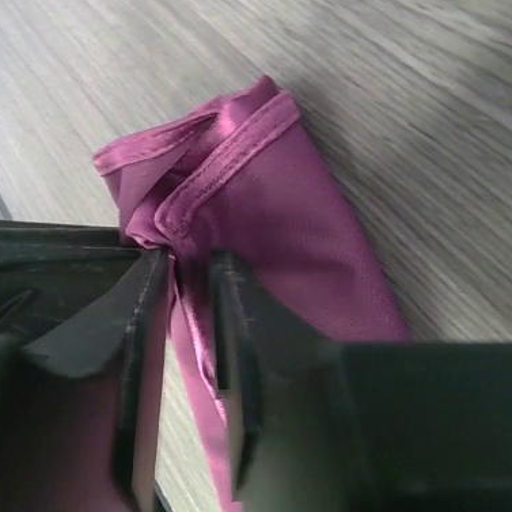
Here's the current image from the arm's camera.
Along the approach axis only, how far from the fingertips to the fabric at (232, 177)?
0.009 m.
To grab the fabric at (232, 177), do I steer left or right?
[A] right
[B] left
[A] right
